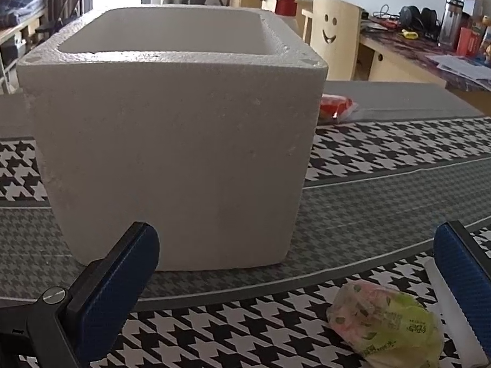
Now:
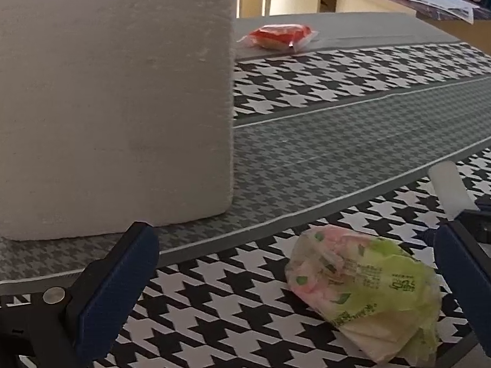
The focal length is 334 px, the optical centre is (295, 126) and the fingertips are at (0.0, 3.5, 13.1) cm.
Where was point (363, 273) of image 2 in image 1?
[388, 318]
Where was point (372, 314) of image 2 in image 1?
[392, 348]
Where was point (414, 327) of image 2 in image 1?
[422, 360]
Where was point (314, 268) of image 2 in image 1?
[350, 312]
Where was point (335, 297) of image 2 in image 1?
[364, 335]
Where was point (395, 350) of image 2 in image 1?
out of view
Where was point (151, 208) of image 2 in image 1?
[219, 255]
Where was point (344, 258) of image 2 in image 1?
[375, 306]
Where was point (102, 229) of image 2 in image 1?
[174, 267]
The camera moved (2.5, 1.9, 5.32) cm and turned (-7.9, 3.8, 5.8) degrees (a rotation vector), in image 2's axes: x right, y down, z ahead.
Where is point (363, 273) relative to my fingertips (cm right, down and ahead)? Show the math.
Match in image 1: (388, 318)
Lens distortion: too large to triangulate
Depth by eye: about 14.7 cm
Right of the camera: about 3.3 cm
Down from the camera: about 7.1 cm
Offset = (right, down, depth) - fingertips = (3.3, 7.1, 14.7) - (0.0, 3.5, 13.1) = (3.3, 3.6, 1.6) cm
If I closed now, would that point be between the fingertips? no
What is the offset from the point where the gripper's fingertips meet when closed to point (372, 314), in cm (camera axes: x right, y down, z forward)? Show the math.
Match in image 1: (392, 348)
Lens distortion: too large to triangulate
Depth by eye: about 13.7 cm
Right of the camera: about 3.7 cm
Down from the camera: about 8.8 cm
Offset = (right, down, depth) - fingertips = (3.7, 8.8, 13.7) - (0.0, 3.5, 13.1) = (3.7, 5.3, 0.6) cm
If I closed now, would that point be between the fingertips? no
